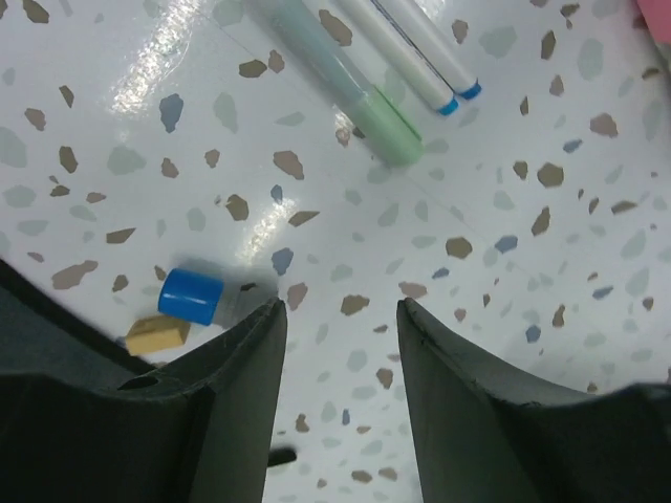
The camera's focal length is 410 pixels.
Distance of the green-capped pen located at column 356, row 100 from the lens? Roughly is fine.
The green-capped pen located at column 356, row 100 sits about 22 cm away.
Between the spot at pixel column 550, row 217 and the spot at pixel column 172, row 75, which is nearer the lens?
The spot at pixel column 172, row 75 is closer.
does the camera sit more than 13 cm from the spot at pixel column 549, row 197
yep
